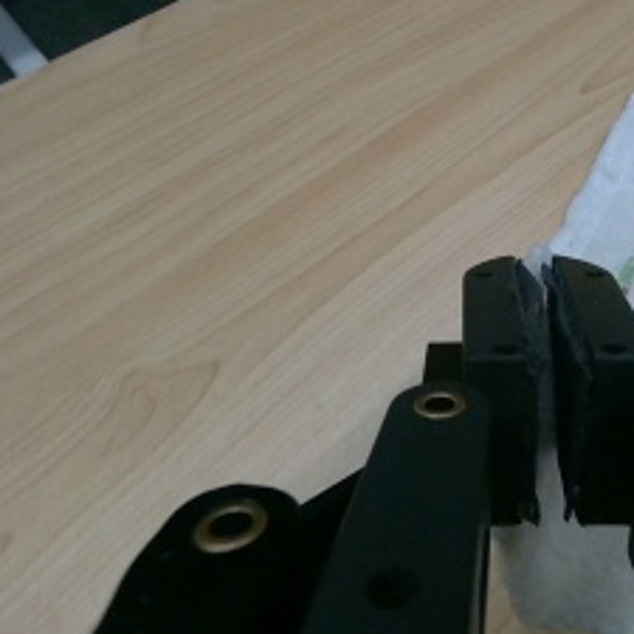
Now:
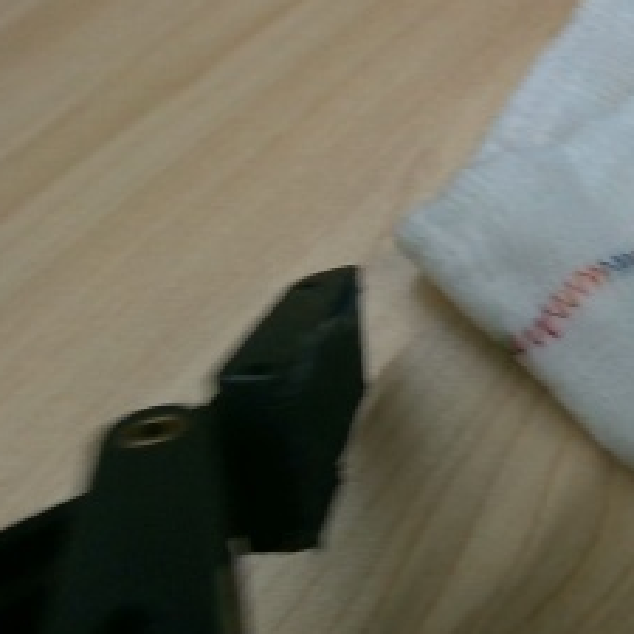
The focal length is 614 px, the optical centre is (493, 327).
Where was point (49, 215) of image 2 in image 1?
[417, 249]
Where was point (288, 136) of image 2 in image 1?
[558, 211]
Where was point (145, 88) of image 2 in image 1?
[464, 178]
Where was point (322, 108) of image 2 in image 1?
[577, 196]
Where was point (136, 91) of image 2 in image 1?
[459, 180]
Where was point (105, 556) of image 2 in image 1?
on the gripper
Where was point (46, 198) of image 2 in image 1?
[413, 239]
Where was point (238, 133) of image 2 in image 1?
[526, 208]
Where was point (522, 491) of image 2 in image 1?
out of view
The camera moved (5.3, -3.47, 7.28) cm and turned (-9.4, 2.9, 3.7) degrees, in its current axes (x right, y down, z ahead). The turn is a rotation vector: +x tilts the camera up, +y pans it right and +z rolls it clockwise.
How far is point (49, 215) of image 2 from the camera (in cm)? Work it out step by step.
In image 1: (417, 249)
Lens distortion: small
Without the rotation = (417, 249) rotated by (9.4, -2.9, -3.7) degrees = (373, 149)
Parallax in x = 373 - 49 = 324 px
Pixels from centre = 373 - 493 = -120 px
Depth = (focal length * move right - pixels from centre * move ahead) / parallax = (614 * 5.3 - (-120) * 7.28) / 324 = (3254.2 - (-873.6)) / 324 = 4127.8 / 324 = 12.7 cm
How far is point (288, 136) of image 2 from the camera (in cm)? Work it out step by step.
In image 1: (558, 211)
Lens distortion: small
Without the rotation = (558, 211) rotated by (9.4, -2.9, -3.7) degrees = (518, 100)
Parallax in x = 518 - 288 = 230 px
Pixels from centre = 518 - 493 = 25 px
Depth = (focal length * move right - pixels from centre * move ahead) / parallax = (614 * 5.3 - 25 * 7.28) / 230 = (3254.2 - 182) / 230 = 3072.2 / 230 = 13.4 cm
